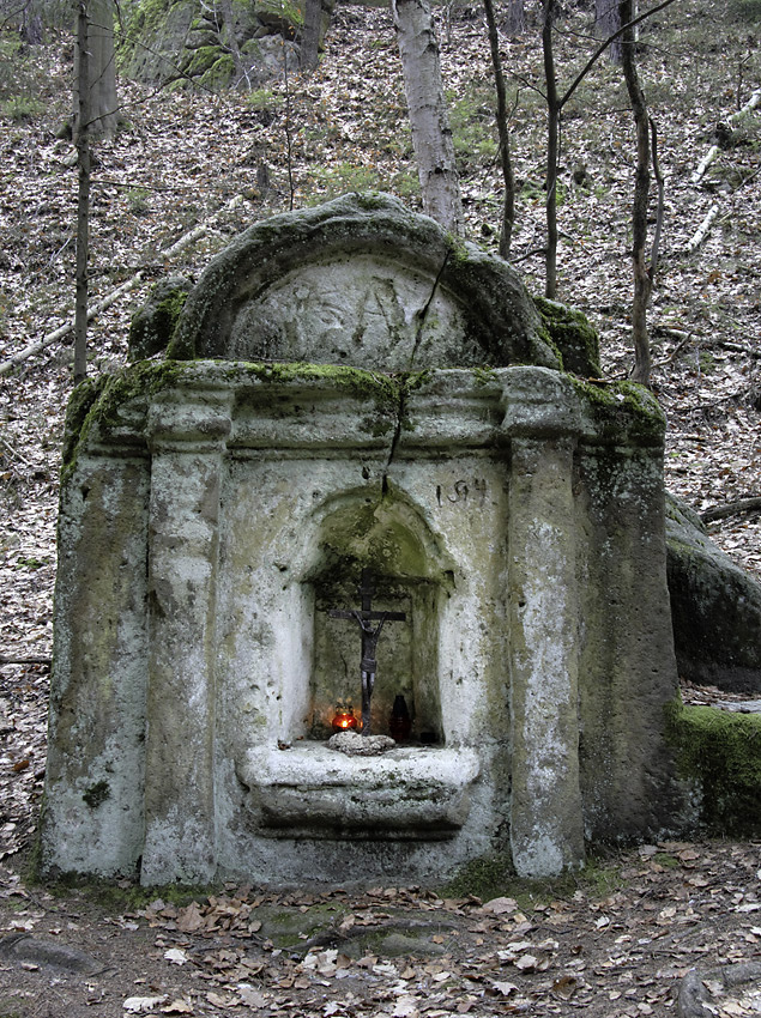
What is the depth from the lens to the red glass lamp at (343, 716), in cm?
475.0
